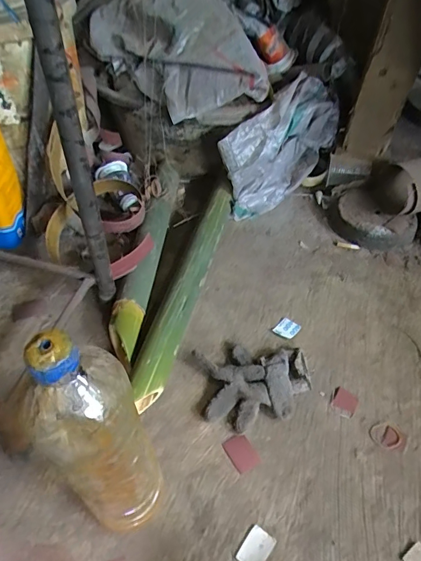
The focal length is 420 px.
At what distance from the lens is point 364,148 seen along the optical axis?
887 millimetres

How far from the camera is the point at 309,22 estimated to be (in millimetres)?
918

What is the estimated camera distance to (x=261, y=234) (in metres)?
0.829

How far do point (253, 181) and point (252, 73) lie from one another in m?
0.202

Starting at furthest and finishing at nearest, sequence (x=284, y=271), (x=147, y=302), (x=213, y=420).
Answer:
(x=284, y=271) → (x=147, y=302) → (x=213, y=420)

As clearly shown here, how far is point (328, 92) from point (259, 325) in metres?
0.557

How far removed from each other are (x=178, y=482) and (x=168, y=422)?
0.079m

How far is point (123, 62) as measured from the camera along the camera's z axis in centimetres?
84.3

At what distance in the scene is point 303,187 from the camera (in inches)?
36.51

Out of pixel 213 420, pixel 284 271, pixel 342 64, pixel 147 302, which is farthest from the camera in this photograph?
pixel 342 64

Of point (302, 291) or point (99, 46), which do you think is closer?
point (302, 291)

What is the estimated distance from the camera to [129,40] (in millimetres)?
802

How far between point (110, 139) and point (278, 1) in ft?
1.469

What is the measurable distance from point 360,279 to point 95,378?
58.0 cm

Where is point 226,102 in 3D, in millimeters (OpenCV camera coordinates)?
(30, -329, 768)

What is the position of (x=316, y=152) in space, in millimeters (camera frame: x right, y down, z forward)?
(241, -289, 941)

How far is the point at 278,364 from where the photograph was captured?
60.2cm

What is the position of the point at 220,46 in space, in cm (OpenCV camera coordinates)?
(1.8, -42.9, 75.9)

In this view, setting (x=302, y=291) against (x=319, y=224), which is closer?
(x=302, y=291)

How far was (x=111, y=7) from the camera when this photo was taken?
908mm

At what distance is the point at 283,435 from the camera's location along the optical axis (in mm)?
560

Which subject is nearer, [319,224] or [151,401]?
[151,401]

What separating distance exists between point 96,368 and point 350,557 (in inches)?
15.19
